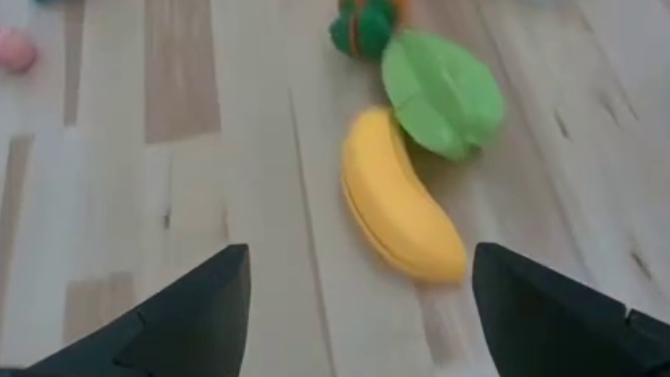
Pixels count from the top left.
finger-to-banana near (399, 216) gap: 4.9 inches
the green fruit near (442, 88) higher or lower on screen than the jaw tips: higher
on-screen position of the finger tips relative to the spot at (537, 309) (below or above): above
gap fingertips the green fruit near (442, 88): 6.3 inches
